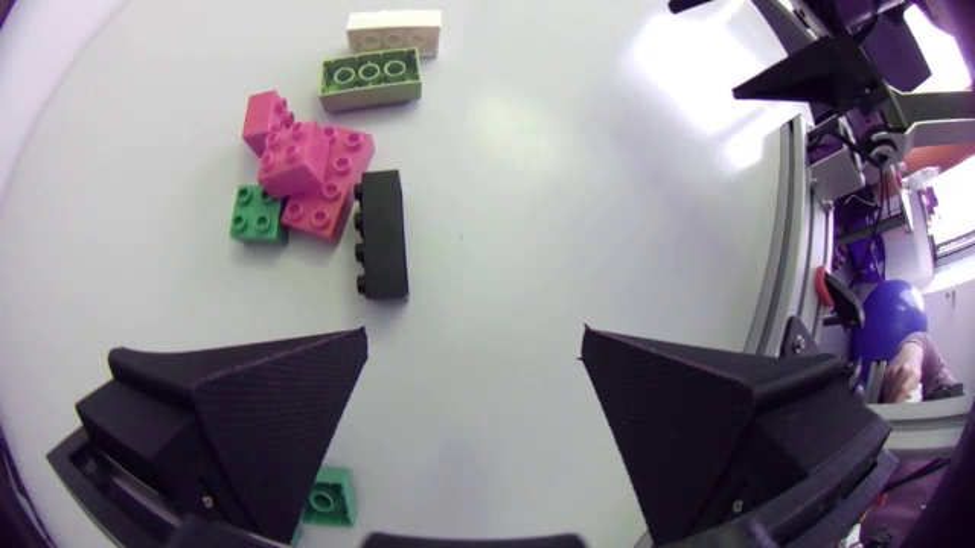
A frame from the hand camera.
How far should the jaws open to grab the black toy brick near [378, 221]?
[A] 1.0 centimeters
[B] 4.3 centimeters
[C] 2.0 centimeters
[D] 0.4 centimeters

C

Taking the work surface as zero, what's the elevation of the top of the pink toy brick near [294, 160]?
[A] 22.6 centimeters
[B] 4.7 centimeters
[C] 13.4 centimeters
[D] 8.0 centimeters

B

